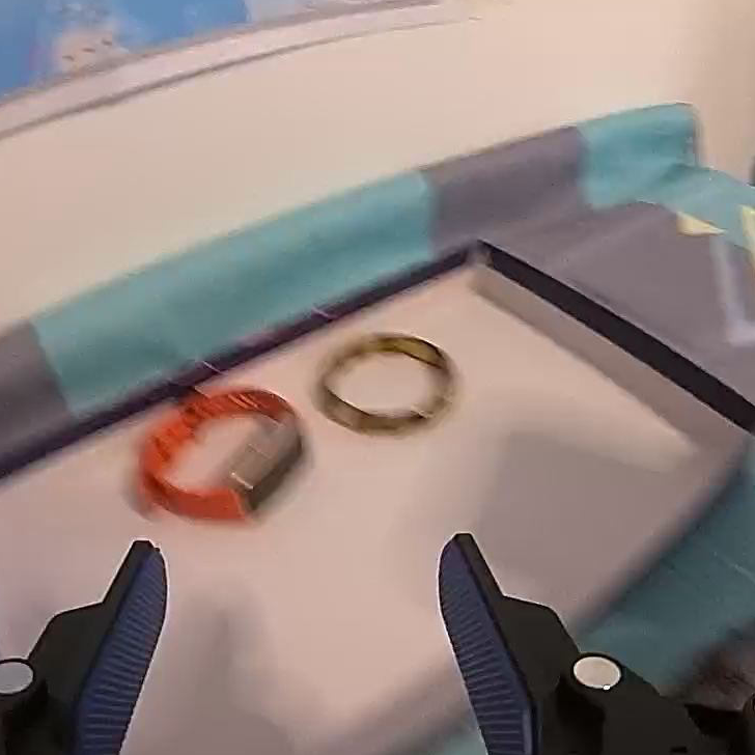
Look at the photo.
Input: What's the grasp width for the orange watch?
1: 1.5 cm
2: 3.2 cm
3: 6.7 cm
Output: 3
